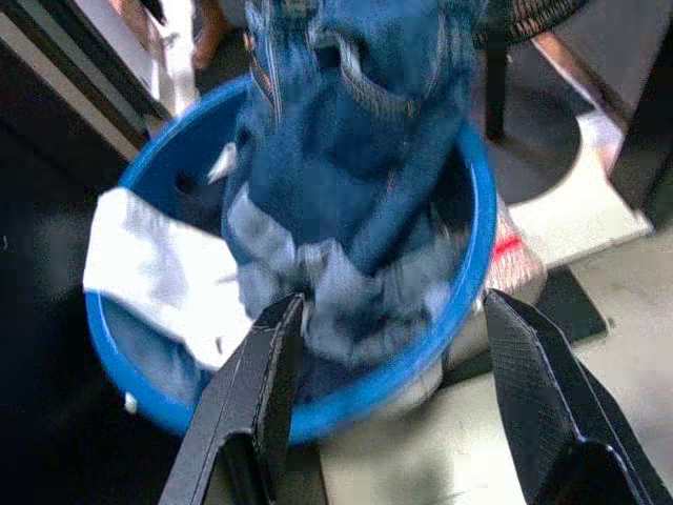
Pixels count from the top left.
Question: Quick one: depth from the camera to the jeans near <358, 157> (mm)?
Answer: 289 millimetres

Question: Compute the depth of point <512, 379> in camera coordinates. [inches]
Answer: 3.7 inches

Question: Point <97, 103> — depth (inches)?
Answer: 38.3 inches

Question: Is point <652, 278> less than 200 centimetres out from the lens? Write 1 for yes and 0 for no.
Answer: 1

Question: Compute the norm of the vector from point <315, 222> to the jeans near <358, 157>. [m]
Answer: 0.055 metres

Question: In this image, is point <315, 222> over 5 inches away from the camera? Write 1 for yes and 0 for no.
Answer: 1

